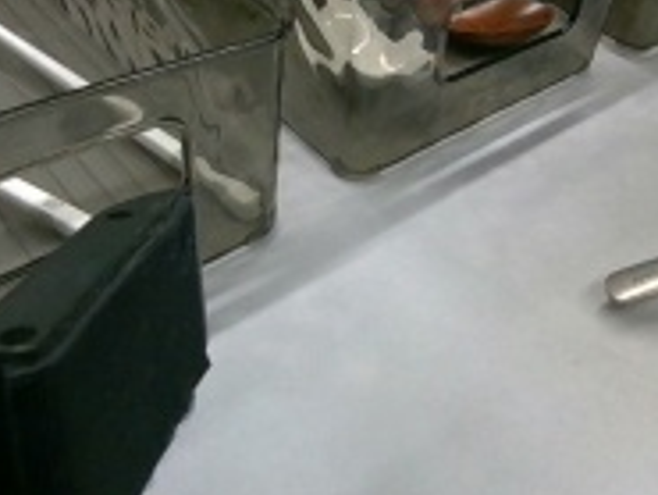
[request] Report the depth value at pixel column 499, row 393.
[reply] 21.9 cm
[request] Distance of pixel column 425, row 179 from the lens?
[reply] 28.3 cm
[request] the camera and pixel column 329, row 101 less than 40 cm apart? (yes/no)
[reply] Yes
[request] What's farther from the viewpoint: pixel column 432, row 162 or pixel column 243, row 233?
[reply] Pixel column 432, row 162
